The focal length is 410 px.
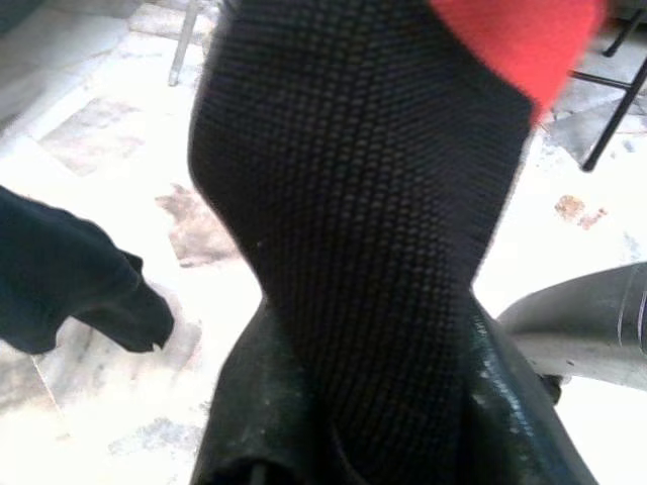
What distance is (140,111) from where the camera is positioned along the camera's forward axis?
3.743 feet

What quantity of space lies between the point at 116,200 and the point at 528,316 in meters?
0.969

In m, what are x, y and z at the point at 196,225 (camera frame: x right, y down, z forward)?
(-0.302, -0.044, 0.958)

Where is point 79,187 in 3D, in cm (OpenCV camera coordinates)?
(-62.2, -14.5, 103.0)

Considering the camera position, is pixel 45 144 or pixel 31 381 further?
pixel 45 144

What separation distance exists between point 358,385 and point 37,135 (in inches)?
53.85

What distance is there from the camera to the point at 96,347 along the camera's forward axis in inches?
32.99

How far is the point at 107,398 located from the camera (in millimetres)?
790

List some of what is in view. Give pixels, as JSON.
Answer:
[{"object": "black mesh cloth", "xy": [355, 202]}]

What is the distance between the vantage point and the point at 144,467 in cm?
73.5

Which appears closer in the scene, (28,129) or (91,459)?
(91,459)

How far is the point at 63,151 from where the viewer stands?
42.87 inches

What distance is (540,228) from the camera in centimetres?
96.3

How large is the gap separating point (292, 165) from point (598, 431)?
3.071 feet

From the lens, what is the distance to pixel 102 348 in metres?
0.836

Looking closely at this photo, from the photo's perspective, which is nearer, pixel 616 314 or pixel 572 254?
pixel 616 314

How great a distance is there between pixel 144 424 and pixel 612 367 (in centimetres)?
76.7

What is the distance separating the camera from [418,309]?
0.054 metres
